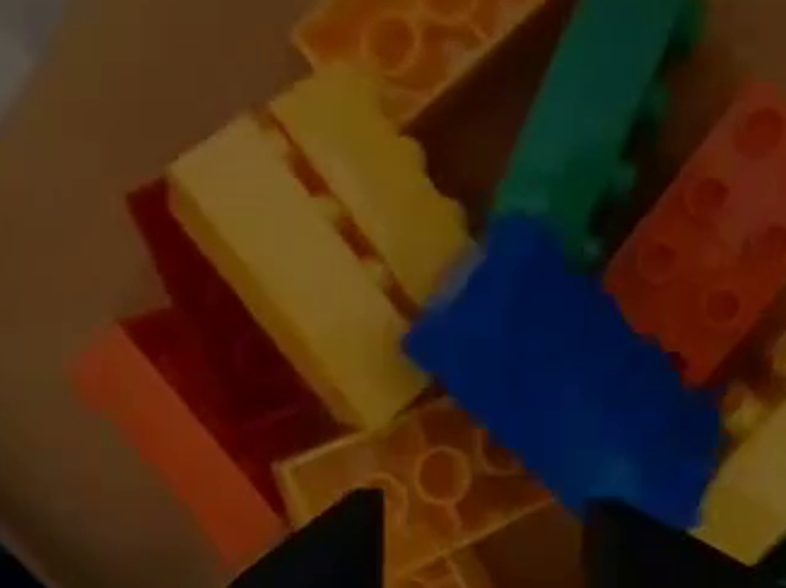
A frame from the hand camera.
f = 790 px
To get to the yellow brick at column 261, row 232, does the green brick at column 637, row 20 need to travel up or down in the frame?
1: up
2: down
2: down
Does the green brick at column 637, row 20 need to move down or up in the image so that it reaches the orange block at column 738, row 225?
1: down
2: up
1: down
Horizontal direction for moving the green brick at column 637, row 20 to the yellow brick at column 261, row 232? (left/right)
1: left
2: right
1: left
